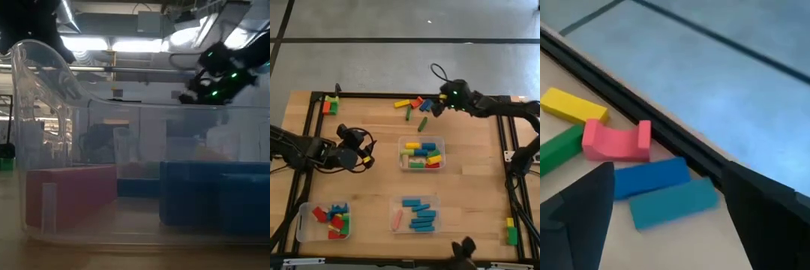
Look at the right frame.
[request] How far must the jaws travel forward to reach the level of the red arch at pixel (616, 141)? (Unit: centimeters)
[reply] 12.6 centimeters.
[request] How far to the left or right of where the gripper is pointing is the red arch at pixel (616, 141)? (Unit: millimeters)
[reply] Left by 37 millimeters.
